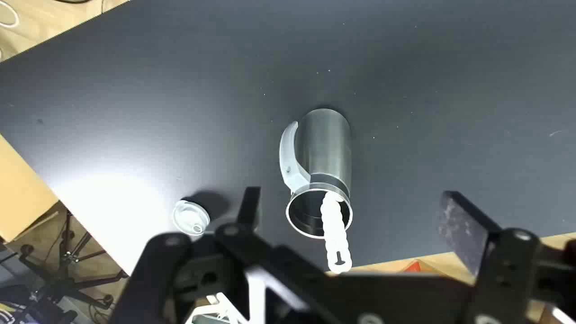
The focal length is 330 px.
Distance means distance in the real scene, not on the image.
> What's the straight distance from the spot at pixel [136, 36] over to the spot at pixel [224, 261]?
56.3 cm
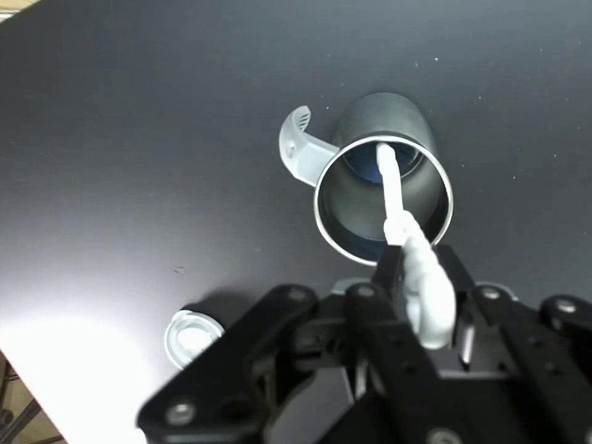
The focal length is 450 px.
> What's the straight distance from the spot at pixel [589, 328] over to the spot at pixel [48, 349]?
73.0 cm
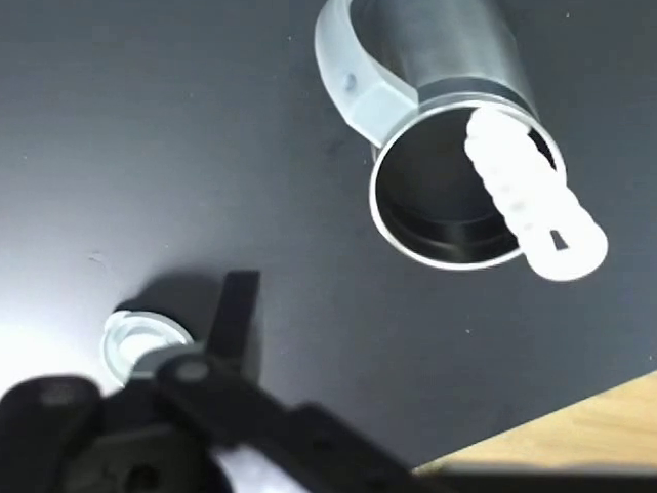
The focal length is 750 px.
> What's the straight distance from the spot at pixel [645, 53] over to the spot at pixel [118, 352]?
49.4 cm
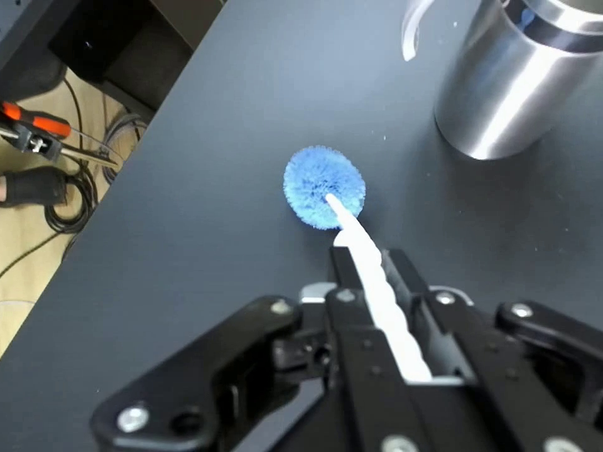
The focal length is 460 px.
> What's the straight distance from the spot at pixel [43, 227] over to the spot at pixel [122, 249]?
105.4 cm
